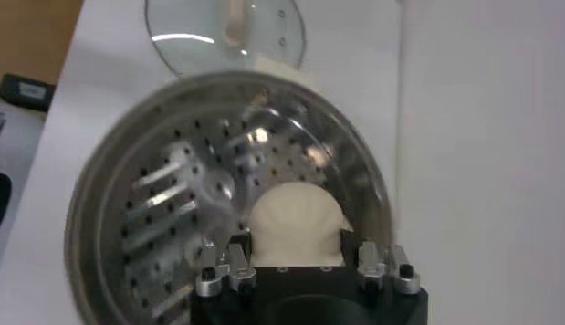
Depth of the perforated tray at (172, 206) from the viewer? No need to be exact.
Approximately 0.32 m.
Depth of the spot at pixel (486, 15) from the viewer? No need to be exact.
Approximately 0.48 m.
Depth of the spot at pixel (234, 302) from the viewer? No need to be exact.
Approximately 0.14 m.
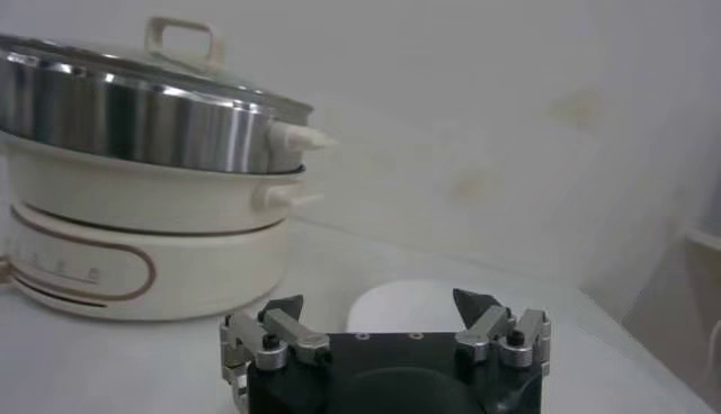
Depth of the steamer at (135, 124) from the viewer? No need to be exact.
Approximately 0.28 m.
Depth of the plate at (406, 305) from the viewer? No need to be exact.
Approximately 0.46 m.
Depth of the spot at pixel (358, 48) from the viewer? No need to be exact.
Approximately 0.69 m.
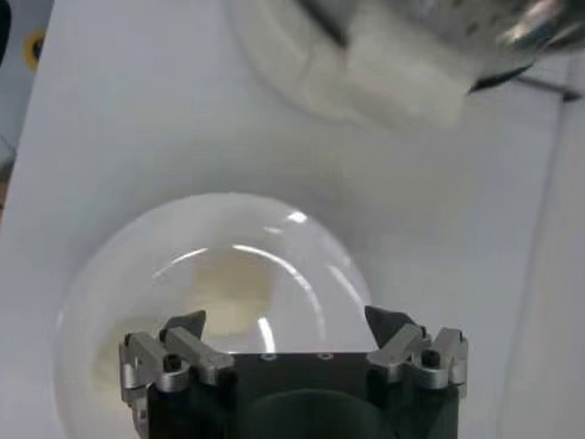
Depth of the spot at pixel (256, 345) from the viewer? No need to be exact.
Approximately 0.40 m.
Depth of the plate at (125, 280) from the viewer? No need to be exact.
Approximately 0.35 m.
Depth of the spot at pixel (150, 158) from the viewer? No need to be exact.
Approximately 0.37 m.
